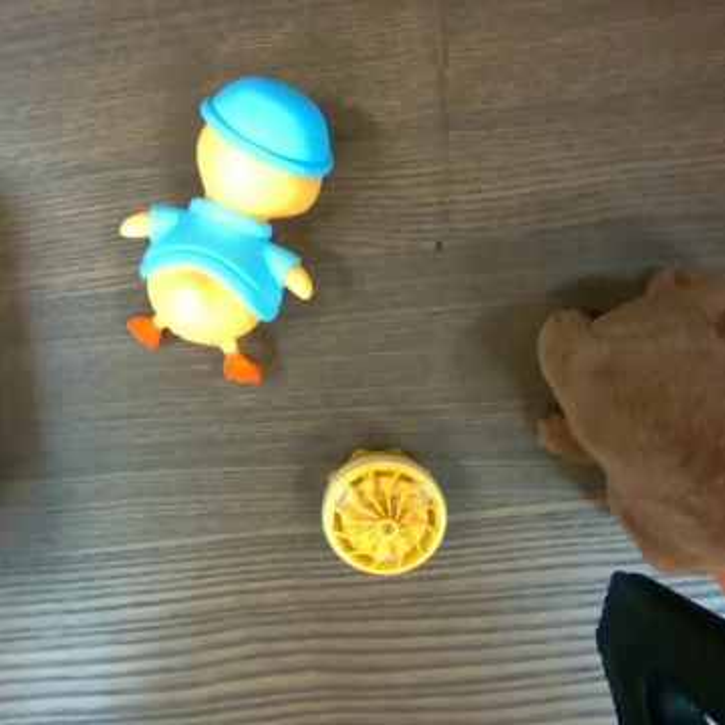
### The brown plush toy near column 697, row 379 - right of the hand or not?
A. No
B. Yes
B

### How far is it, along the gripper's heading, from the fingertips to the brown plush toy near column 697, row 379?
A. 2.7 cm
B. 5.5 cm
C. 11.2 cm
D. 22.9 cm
C

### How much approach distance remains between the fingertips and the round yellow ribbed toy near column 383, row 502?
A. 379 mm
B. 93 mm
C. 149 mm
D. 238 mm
C

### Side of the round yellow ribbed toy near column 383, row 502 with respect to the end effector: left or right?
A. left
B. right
B

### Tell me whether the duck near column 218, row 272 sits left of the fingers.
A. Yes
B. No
A

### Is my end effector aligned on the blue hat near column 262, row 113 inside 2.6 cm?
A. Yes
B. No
B

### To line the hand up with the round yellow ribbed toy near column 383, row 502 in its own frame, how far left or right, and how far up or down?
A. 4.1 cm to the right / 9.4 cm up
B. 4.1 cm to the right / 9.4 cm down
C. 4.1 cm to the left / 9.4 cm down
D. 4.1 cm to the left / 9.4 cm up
B

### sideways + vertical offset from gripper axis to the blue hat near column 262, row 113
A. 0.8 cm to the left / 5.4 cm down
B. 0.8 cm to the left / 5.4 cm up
B

